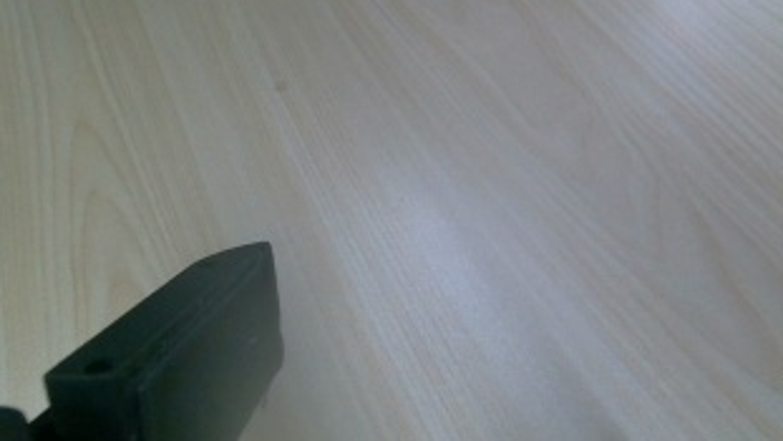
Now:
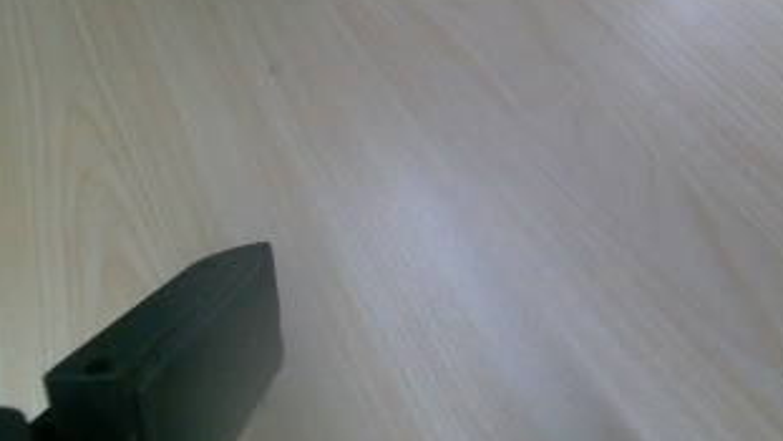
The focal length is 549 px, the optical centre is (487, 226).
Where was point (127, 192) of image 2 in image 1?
[133, 210]
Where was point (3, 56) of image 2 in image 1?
[12, 73]
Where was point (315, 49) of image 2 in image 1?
[322, 66]
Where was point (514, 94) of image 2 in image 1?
[520, 113]
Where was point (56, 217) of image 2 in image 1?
[63, 235]
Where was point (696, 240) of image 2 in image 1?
[701, 262]
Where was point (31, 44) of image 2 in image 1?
[40, 60]
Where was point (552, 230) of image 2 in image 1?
[557, 251]
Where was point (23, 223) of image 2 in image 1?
[31, 240]
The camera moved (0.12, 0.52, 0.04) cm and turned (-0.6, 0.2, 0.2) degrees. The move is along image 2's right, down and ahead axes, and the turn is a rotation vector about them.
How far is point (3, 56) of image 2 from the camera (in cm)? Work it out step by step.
Same point in image 1: (12, 73)
Lens distortion: small
Without the rotation = (12, 73) rotated by (0.6, -0.2, -0.2) degrees = (7, 68)
Disparity in y = 68 − 56 = 12 px
Pixels from centre = 68 − 226 = -158 px
Depth = (focal length × move down − pixels from centre × move ahead) / disparity = (549 × 0.52 − (-158) × 0.04) / 12 = (285.48 − (-6.32)) / 12 = 291.8 / 12 = 24.3 cm
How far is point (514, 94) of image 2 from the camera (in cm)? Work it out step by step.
Same point in image 1: (520, 113)
Lens distortion: small
Without the rotation = (520, 113) rotated by (0.6, -0.2, -0.2) degrees = (518, 107)
Disparity in y = 107 − 94 = 13 px
Pixels from centre = 107 − 226 = -119 px
Depth = (focal length × move down − pixels from centre × move ahead) / disparity = (549 × 0.52 − (-119) × 0.04) / 13 = (285.48 − (-4.76)) / 13 = 290.24 / 13 = 22.3 cm
